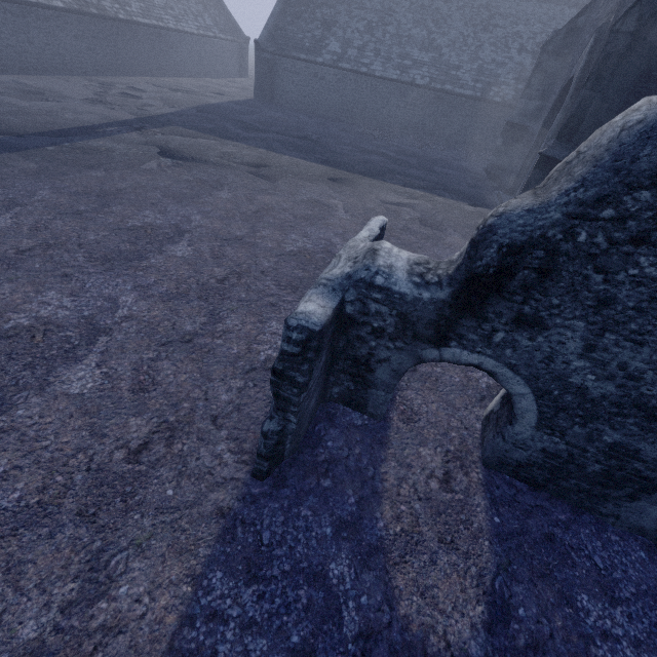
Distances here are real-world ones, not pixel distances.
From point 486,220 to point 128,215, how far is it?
24.4 feet

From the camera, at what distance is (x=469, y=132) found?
21391mm

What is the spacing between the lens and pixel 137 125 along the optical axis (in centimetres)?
1296

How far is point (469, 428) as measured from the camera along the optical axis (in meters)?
4.32

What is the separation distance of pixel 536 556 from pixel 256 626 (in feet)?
8.89

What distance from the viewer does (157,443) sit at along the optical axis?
347 centimetres

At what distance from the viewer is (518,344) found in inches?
116

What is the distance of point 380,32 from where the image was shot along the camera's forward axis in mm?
21438

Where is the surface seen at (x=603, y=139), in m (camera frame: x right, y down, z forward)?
(1.97, -1.36, 2.35)

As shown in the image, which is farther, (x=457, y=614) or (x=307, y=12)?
(x=307, y=12)

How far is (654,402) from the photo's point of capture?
2.78m

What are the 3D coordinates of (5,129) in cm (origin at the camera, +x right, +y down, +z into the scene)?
(-990, -609, 1007)

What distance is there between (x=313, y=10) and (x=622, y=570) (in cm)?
3067

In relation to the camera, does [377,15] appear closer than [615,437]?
No

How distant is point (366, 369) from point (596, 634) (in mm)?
3036

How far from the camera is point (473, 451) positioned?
160 inches

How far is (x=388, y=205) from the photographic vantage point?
34.9 ft

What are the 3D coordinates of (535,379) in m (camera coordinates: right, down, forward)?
(1.93, 0.47, 3.07)

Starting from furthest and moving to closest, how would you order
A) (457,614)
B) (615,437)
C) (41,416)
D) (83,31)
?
1. (83,31)
2. (41,416)
3. (615,437)
4. (457,614)

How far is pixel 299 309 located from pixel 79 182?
857cm

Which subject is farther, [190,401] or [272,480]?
[190,401]

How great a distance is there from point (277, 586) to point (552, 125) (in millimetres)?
14315

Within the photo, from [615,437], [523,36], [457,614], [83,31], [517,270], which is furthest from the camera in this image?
[523,36]
